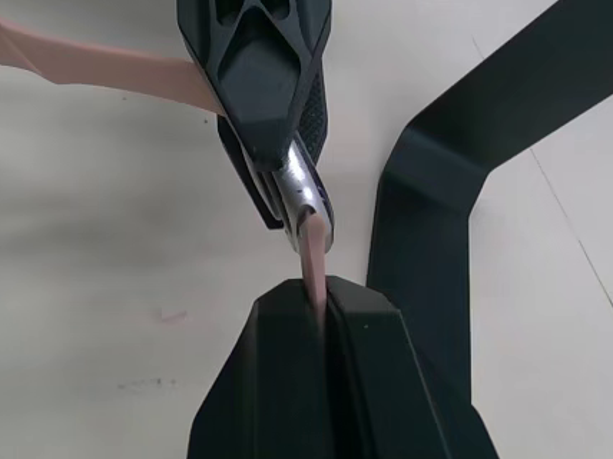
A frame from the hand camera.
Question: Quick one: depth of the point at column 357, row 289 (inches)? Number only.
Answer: 3.4

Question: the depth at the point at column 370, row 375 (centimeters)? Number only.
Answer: 6.6

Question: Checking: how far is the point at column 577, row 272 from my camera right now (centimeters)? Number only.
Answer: 31.8

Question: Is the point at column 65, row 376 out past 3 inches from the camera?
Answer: Yes

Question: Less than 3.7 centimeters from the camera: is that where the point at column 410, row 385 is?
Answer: No

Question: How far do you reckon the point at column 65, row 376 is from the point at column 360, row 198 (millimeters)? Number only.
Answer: 147

